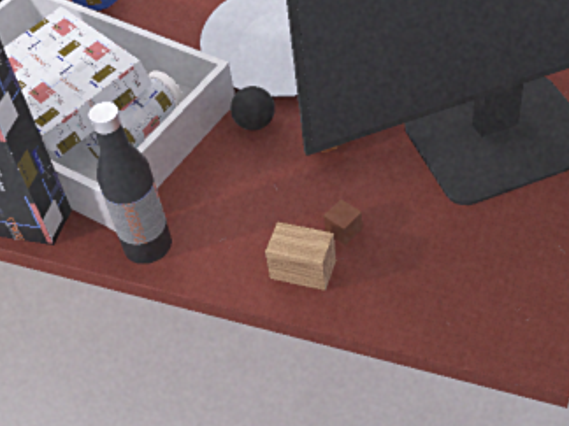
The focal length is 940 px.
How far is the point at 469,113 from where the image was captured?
123.8 cm

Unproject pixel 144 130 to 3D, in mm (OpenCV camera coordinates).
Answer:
(-184, -110, 1235)

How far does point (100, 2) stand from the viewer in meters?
1.448

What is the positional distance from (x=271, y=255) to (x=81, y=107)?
0.317 m

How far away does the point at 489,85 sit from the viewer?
3.680ft

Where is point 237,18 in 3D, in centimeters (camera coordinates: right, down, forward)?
(-7.1, -29.7, 140.7)

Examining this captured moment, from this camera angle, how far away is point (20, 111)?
1049mm

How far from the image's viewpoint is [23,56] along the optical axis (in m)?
1.276

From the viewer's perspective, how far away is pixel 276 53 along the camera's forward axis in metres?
1.358

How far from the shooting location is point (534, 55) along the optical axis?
111.0 cm

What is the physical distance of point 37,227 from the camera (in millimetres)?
1153

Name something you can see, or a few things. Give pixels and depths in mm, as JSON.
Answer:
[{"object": "block", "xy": [301, 255], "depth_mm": 1064}]
